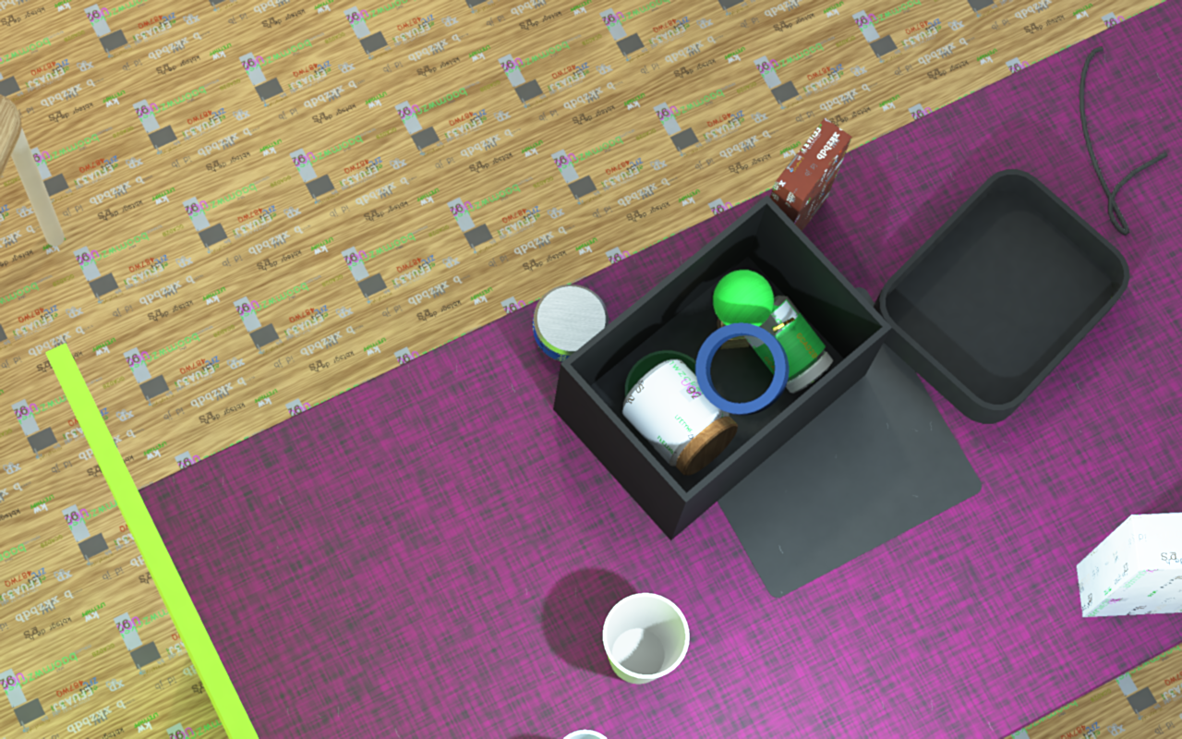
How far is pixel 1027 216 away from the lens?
9.534 feet

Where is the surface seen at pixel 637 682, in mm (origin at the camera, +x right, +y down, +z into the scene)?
(50, 338, 2684)

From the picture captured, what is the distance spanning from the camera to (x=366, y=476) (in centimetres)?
276.6

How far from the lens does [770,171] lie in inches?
153.31

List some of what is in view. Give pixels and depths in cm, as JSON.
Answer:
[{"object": "jar", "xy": [679, 417], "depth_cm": 268.3}, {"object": "ball", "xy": [743, 298], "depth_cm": 270.2}]

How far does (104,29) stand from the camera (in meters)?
3.897

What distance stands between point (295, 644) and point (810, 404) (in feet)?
2.029

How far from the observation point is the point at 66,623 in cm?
360.9

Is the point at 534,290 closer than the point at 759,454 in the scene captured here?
No

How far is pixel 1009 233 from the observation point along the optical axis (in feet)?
9.509

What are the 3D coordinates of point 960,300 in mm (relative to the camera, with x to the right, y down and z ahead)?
(427, -80, 2869)

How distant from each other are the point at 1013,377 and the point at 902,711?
411mm

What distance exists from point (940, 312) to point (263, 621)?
84.7 centimetres

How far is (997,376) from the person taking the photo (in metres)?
2.844

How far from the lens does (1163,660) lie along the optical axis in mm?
3694

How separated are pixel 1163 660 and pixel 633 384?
1.274 metres

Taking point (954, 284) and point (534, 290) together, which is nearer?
point (954, 284)

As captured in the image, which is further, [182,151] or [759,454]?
[182,151]
